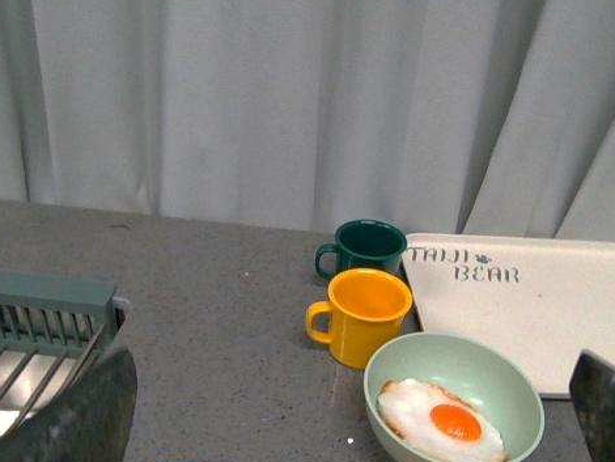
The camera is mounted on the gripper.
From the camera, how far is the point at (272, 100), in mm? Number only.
618
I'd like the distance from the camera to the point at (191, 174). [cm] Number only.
68
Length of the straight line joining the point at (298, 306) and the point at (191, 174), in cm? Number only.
24
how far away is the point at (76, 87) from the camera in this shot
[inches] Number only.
25
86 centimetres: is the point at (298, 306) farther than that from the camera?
No.
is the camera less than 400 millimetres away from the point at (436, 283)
No.
